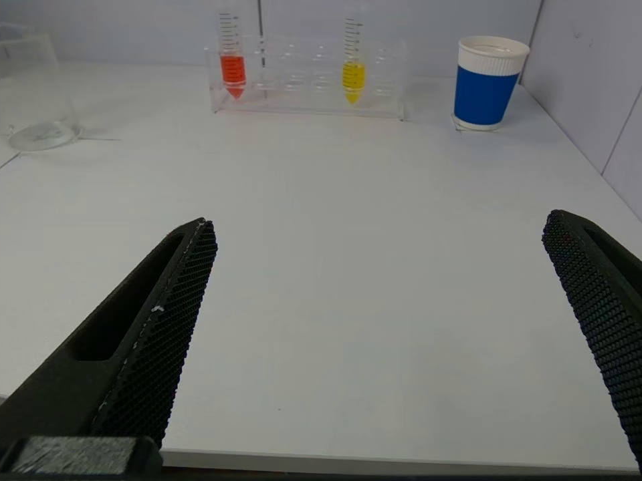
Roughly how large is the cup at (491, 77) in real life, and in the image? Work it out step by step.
Physical span ~ 10.7 cm
Opposite edges: (487, 130), (495, 37)
Span in the image = sqrt((495 - 487)**2 + (130 - 37)**2) = 93 px
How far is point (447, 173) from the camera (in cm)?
43.6
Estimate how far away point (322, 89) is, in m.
0.533
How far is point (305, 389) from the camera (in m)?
0.238
